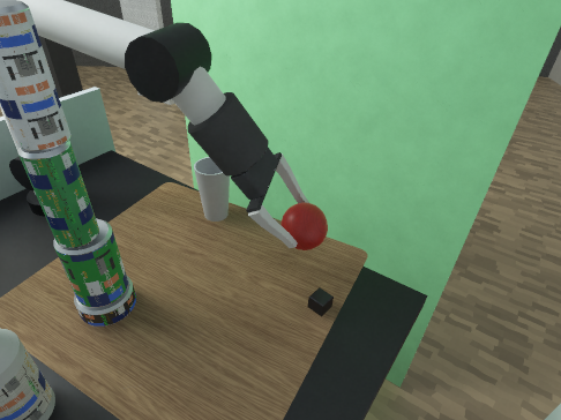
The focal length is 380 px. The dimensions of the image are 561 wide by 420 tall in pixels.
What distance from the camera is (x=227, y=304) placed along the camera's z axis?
0.585m

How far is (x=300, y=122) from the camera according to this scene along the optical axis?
3.114 ft

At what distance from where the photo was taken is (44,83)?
1.173ft

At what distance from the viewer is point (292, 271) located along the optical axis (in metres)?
0.648

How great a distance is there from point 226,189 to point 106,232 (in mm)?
268

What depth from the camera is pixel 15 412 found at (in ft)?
1.273

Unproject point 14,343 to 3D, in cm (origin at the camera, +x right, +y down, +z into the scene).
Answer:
(-28.0, 14.0, 37.9)

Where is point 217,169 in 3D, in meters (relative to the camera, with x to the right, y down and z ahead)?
(-0.124, -0.079, 0.737)

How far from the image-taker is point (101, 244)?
0.475 m

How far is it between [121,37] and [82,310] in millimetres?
367

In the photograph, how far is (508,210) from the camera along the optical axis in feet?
6.631

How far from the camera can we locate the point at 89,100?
34.45 inches

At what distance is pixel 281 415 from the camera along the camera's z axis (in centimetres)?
45.4

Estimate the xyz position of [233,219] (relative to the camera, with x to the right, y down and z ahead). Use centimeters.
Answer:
(-9.5, 2.0, 75.5)
